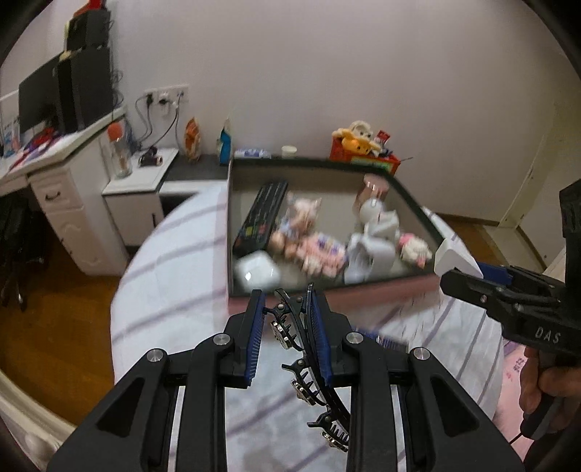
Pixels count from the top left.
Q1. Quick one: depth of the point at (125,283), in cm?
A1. about 21 centimeters

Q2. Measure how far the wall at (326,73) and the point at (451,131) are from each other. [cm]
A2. about 99 centimeters

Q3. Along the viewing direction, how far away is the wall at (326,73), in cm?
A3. about 87 centimeters

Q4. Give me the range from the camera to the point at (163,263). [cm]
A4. about 23 centimeters

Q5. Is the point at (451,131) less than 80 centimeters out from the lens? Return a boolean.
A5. false

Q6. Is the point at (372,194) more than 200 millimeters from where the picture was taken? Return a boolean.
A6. true

